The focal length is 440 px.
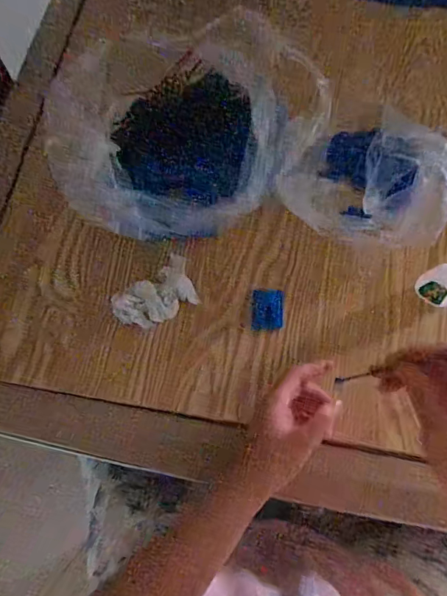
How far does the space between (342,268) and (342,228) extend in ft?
0.163

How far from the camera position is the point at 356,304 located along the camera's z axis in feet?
1.629

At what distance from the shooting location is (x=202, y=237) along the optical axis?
511 millimetres

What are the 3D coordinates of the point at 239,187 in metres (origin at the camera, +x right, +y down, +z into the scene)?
(0.020, -0.128, 0.527)

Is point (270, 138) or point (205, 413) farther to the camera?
point (270, 138)

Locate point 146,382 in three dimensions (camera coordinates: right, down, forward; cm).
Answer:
(-8.2, 9.2, 46.6)

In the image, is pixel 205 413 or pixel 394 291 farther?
pixel 394 291

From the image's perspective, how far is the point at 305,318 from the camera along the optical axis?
0.489 m

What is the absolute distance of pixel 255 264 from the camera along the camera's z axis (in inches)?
20.20

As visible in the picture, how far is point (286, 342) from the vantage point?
47.6 cm

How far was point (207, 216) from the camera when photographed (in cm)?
51.5

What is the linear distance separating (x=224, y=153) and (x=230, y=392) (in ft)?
0.888

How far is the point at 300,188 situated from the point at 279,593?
17.35 inches

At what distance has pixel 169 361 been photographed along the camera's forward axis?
47.3cm

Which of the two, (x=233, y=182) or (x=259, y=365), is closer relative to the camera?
(x=259, y=365)

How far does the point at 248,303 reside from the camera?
492 mm

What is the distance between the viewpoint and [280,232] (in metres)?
0.527

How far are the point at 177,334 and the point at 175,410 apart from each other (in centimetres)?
8.2

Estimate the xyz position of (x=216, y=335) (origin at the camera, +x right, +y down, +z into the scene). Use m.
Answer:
(-0.008, 0.042, 0.482)

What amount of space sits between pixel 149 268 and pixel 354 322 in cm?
23.6

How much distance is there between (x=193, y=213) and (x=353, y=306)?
209 millimetres
